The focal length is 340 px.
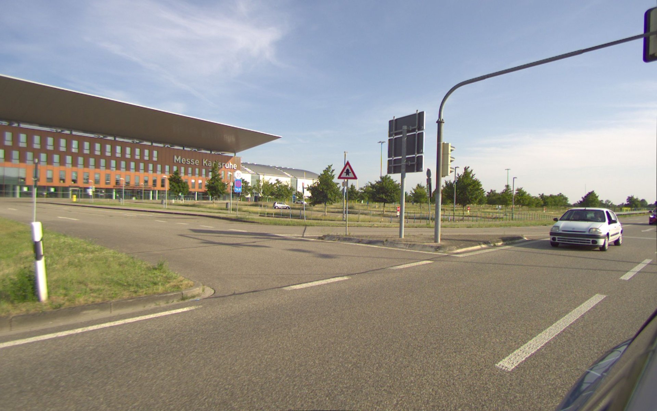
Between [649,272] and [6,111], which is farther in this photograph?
[6,111]

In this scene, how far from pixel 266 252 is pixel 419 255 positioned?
442cm

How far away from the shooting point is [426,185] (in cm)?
7917

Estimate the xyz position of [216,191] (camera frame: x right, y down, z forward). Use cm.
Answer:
(-2179, -191, 6862)

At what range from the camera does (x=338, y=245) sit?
37.9 ft

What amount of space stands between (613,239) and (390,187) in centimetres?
5066

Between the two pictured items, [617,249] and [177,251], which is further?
[617,249]

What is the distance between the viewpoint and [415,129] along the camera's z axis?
1321cm

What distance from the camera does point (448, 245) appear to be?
35.7 ft

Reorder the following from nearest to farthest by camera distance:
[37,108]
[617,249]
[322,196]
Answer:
[617,249], [322,196], [37,108]

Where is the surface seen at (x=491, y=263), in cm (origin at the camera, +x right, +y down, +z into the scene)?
(416, 148, 843)

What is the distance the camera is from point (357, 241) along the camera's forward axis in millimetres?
12921

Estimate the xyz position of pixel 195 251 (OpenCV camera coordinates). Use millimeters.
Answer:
(-3799, 1405, 10031)

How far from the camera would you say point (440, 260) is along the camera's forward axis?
887 centimetres

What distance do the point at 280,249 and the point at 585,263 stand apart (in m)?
8.21

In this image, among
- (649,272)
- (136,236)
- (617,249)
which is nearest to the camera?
(649,272)

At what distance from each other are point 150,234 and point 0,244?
4.65 metres

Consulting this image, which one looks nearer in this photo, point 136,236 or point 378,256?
point 378,256

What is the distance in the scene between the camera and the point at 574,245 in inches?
482

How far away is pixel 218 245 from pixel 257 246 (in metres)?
1.28

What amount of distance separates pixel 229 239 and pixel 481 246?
30.0 ft

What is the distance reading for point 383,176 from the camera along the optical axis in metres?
64.9

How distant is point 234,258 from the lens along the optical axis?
8.81 m
